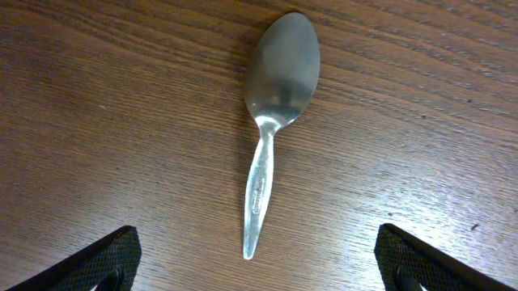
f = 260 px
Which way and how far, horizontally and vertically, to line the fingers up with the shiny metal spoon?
0.4 inches right, 2.2 inches up
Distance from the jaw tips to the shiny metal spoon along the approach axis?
Approx. 1.3 inches
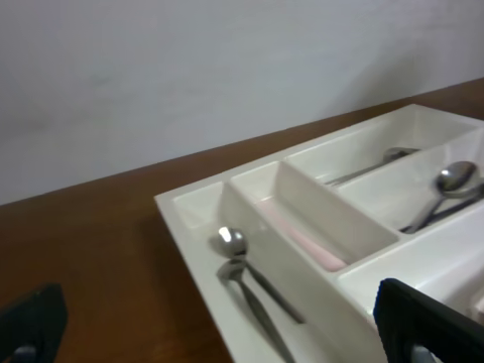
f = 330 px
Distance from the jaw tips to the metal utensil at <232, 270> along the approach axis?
Approx. 7.4 inches
